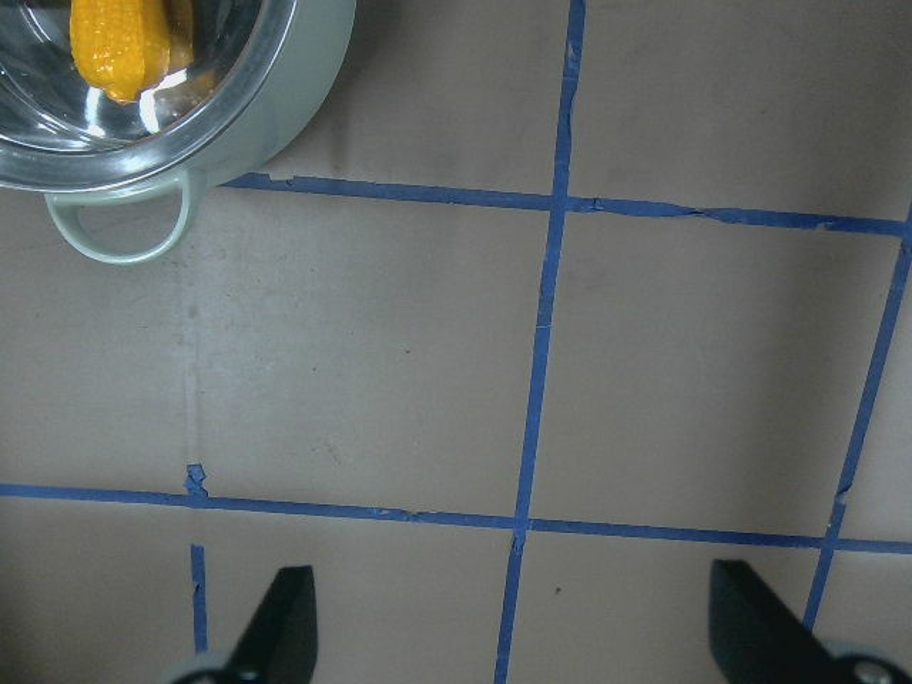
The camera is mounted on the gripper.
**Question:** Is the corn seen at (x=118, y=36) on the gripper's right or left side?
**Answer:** left

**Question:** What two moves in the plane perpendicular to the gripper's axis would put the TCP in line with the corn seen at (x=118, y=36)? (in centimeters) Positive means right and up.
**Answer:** -18.4, 19.6

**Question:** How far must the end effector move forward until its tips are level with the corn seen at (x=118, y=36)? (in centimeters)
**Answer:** 18.9

